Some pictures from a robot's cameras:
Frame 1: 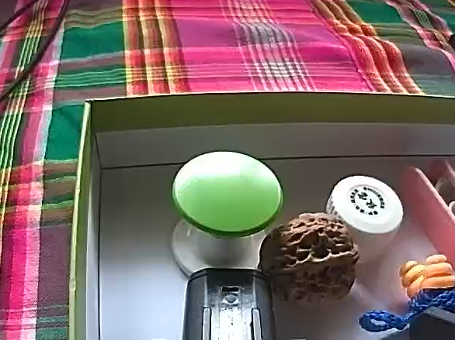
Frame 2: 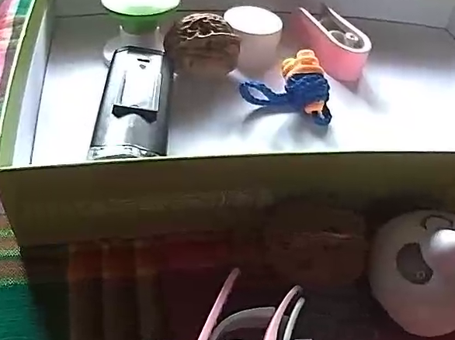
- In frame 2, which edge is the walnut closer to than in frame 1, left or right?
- left
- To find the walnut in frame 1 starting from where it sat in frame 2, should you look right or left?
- right
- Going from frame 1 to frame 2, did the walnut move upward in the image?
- yes
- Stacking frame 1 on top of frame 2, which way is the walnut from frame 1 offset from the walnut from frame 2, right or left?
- right
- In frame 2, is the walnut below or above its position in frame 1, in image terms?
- above
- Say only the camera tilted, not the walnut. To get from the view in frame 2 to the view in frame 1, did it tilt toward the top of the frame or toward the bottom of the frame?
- toward the top of the frame
